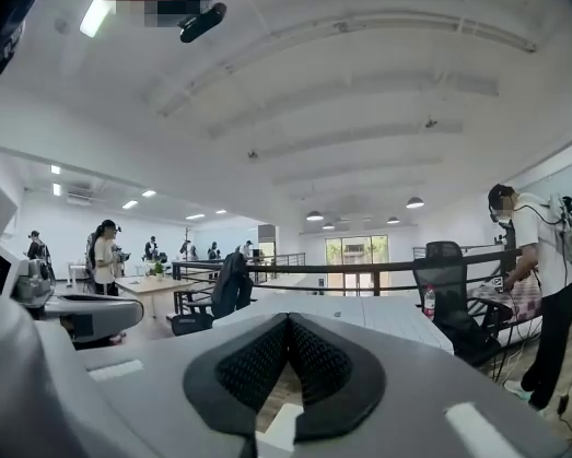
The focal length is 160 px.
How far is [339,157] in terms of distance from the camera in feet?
12.97

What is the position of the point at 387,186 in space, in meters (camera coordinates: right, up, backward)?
(3.410, 1.441, -4.914)

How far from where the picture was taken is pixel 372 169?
4.24m

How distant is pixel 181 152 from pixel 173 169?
0.37 metres

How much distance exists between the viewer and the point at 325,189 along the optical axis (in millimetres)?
5524

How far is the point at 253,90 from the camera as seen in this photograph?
6.850ft

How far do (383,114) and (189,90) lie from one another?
10.838 feet

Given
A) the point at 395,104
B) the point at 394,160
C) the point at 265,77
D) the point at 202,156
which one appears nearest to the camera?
the point at 265,77

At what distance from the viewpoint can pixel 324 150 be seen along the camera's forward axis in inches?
146.22

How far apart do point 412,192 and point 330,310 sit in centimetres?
594.2

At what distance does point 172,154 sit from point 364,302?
11.183ft

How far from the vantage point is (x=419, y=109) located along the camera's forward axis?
217.1 centimetres

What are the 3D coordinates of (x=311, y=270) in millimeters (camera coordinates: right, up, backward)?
(245, -407, -1570)

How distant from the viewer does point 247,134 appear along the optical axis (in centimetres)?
313.1

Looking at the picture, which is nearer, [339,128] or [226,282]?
[226,282]

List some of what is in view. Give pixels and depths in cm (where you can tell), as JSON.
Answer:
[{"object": "white chair", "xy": [280, 424]}, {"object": "table", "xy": [376, 313], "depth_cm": 87.6}]

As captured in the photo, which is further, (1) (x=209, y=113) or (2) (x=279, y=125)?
(2) (x=279, y=125)

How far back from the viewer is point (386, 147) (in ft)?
11.04
